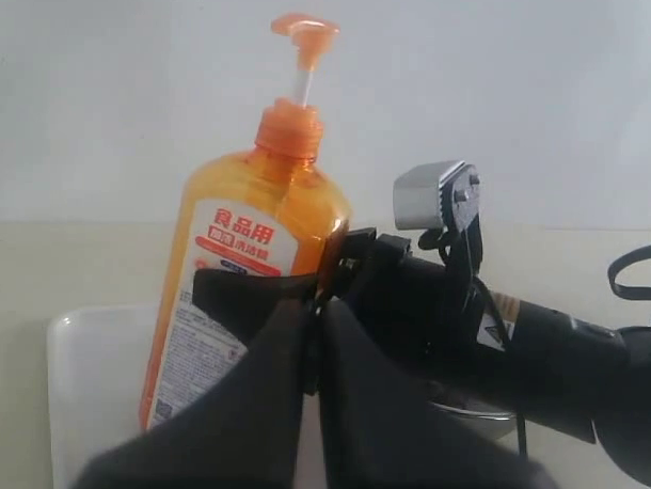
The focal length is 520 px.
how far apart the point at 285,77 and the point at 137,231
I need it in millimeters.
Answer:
260
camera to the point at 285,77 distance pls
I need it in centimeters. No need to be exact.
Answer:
62
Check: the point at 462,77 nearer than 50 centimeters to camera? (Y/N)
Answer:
N
